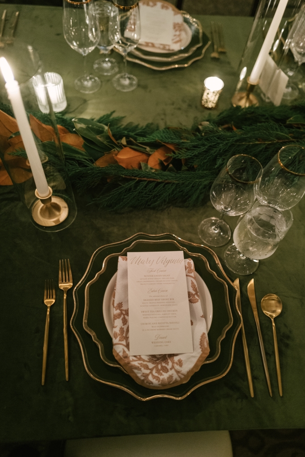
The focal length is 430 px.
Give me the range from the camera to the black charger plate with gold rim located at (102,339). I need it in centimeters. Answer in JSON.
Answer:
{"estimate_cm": 73.9}
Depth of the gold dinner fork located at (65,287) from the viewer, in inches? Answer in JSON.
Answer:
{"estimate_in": 32.2}
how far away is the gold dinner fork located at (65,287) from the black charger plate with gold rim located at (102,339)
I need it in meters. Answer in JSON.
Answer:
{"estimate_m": 0.138}
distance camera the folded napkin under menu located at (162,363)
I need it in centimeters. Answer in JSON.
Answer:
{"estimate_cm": 72.0}
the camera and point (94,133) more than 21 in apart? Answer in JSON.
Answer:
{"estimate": true}
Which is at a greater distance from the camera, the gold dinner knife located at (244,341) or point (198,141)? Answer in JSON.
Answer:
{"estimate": "point (198,141)"}
